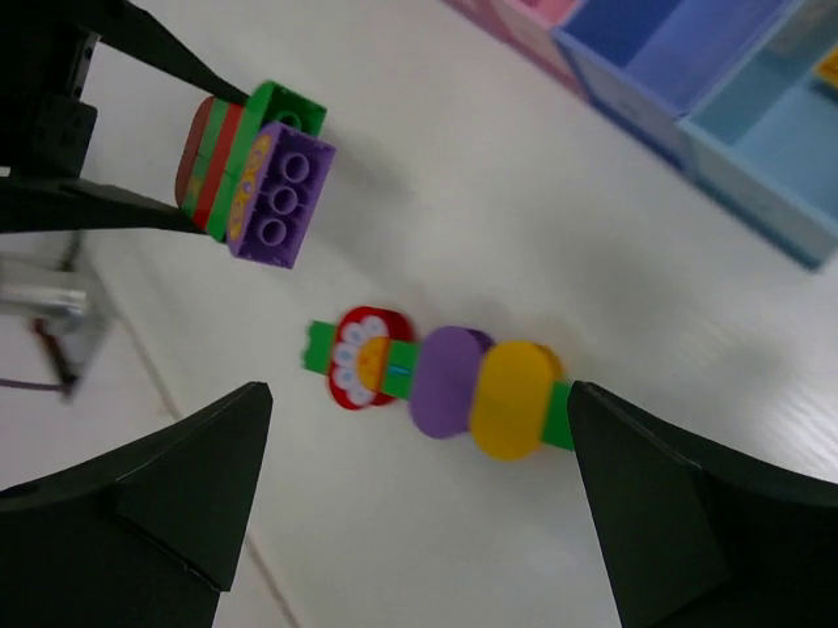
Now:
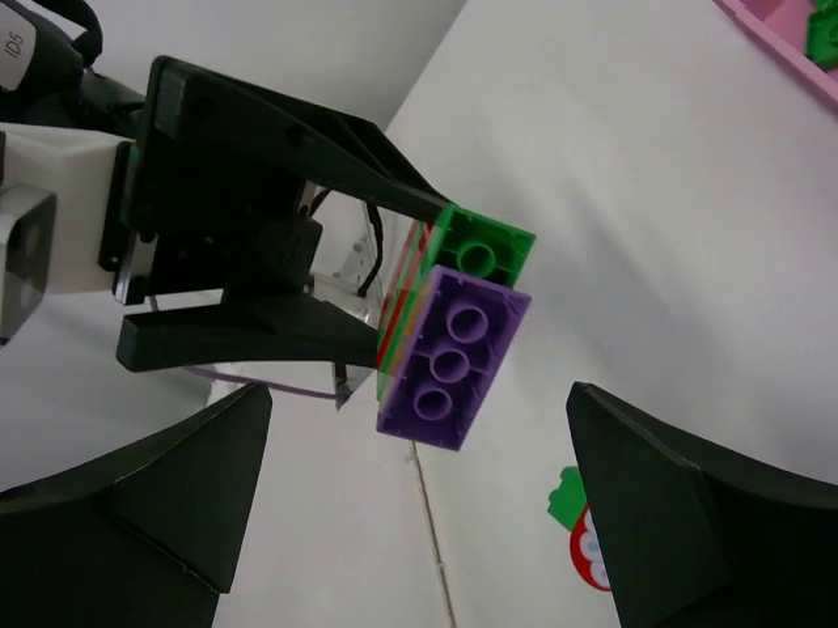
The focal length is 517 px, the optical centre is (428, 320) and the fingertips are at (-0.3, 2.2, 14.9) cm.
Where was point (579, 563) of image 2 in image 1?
[337, 395]
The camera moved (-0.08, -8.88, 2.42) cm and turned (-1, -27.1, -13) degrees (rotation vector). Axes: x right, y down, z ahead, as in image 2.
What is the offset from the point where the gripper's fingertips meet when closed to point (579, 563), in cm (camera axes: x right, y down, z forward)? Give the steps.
In image 1: (337, 395)
Lens distortion: small
Without the rotation = (337, 395) rotated by (1, 27.1, 13) degrees = (571, 393)
Disparity in y = 393 - 563 = -170 px
Pixels from centre = 393 - 320 = 73 px
Depth = (focal length · move down - pixels from centre · move ahead) / disparity = (517 · (-8.88) - 73 · 2.42) / (-170) = (-4590.96 - 176.66) / (-170) = -4767.62 / (-170) = 28.0 cm
Right of the camera ≈ 8.3 cm
Down from the camera ≈ 13.4 cm
Offset = (right, down, depth) - fingertips = (8.3, 13.4, 28.0) - (-0.3, 2.2, 14.9) = (8.6, 11.2, 13.1) cm
Between the fingers? no
